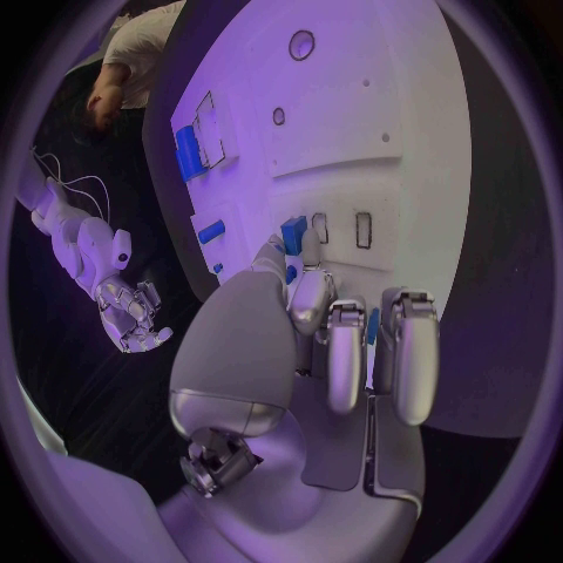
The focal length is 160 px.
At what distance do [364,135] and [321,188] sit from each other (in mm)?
47

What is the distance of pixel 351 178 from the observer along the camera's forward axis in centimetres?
10.2

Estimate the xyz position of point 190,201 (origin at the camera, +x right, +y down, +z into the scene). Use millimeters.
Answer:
(-176, -122, 257)

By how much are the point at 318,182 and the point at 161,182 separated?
429 mm

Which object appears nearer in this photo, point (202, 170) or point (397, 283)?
point (397, 283)

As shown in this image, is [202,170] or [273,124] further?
[202,170]

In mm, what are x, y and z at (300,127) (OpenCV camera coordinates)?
(13, -93, 99)

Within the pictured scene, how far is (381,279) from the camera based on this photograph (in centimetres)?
12.4

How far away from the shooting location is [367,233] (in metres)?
0.109

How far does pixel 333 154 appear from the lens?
0.315 feet

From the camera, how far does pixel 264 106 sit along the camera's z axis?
0.105 meters

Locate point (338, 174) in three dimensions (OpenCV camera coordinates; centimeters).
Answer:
(4.1, -6.5, 10.7)

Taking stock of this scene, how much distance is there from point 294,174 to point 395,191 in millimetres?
82

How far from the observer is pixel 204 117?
0.442 ft

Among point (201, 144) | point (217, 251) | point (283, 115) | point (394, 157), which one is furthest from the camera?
point (217, 251)

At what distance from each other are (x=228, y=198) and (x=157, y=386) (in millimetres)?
967

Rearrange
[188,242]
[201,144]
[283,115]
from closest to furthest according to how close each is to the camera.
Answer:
[283,115] < [201,144] < [188,242]

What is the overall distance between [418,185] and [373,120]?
0.045 meters

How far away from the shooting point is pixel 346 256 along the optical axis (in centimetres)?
12.9

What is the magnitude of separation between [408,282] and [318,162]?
105 millimetres

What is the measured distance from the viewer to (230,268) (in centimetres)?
25.1

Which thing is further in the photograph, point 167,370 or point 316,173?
point 167,370

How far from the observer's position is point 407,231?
0.307ft
